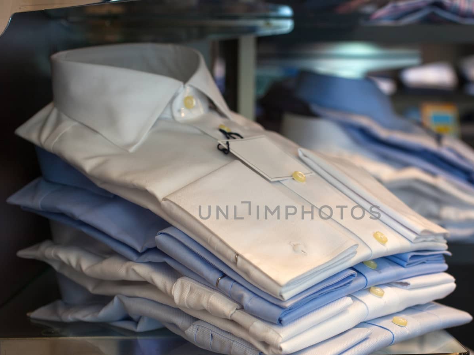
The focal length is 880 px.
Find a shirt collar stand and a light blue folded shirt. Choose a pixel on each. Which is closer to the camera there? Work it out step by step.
Shirt collar stand: at (127, 86), depth ~ 77.3 cm
Light blue folded shirt: at (194, 257), depth ~ 66.7 cm
Comparison: 66.7 < 77.3
Closer to the camera: light blue folded shirt
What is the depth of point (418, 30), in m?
1.000
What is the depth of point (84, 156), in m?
0.724
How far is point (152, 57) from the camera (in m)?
0.887
